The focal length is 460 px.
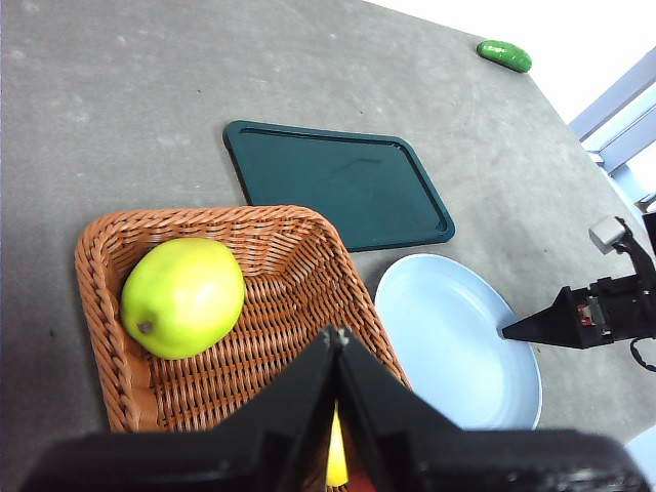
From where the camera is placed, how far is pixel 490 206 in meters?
0.677

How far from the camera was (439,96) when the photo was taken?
790mm

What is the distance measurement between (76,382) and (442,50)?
33.50 inches

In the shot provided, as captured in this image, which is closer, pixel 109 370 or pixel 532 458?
pixel 532 458

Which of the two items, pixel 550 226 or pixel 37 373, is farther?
pixel 550 226

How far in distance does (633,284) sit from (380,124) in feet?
1.201

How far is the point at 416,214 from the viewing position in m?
0.568

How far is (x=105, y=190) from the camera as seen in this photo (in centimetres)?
38.0

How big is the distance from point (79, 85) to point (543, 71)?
115.7 cm

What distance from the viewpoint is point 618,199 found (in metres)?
0.945

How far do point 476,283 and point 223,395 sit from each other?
32.6 centimetres

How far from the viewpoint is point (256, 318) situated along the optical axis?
37.2 centimetres

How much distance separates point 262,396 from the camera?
9.0cm

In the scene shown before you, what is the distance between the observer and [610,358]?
617 mm

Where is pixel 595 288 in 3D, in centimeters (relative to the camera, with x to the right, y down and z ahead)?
(25.3, 4.1, 45.6)

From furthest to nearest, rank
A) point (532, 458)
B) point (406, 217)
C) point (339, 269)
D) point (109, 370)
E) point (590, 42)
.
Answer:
1. point (590, 42)
2. point (406, 217)
3. point (339, 269)
4. point (109, 370)
5. point (532, 458)

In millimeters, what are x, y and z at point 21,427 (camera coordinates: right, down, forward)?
(-181, 105, 268)

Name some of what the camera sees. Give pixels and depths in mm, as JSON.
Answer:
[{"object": "black tray", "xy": [338, 185], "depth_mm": 525}]
